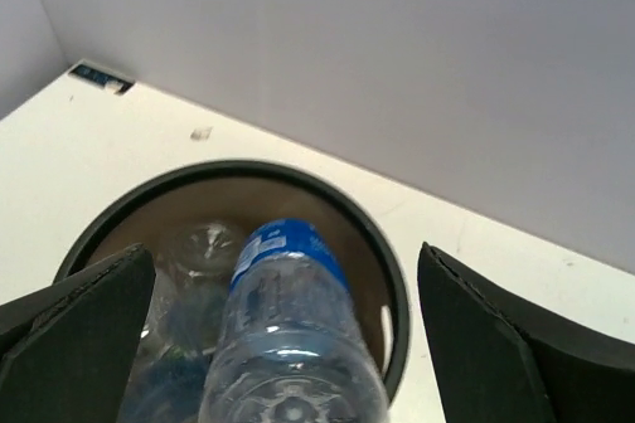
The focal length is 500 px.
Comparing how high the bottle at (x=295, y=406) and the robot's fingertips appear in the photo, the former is lower.
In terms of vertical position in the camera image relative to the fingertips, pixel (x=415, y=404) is further down.
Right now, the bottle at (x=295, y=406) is 53 mm from the gripper tips.
